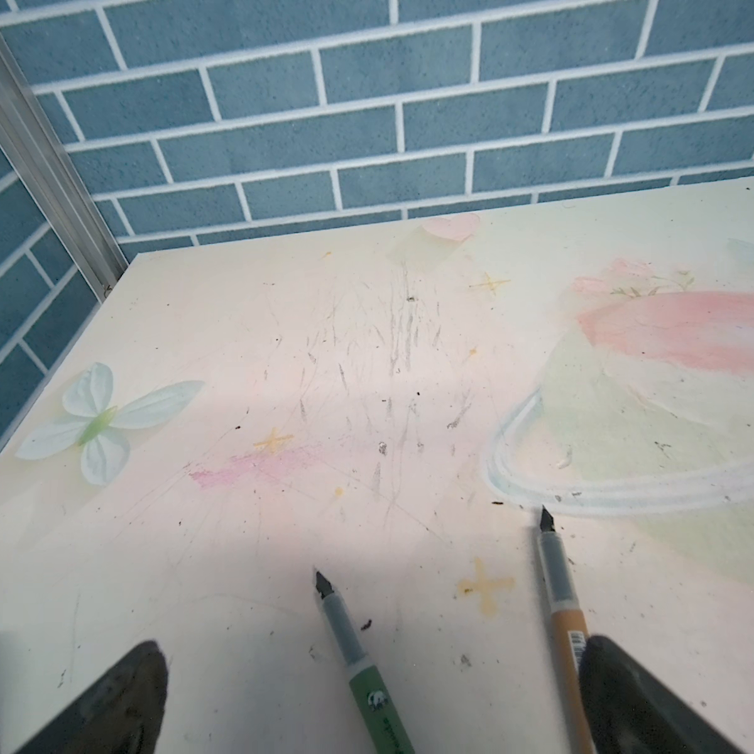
For the green pen @ (x=371, y=691) to have a smaller x coordinate than the brown pen @ (x=562, y=621), which way must the x-axis increase across the image: left or right?
(A) left
(B) right
Answer:
(B)
Which word, left or right, makes 'the brown pen @ (x=562, y=621) is not to the ___ of the gripper' true from the camera's view?
(A) right
(B) left
Answer:
(B)
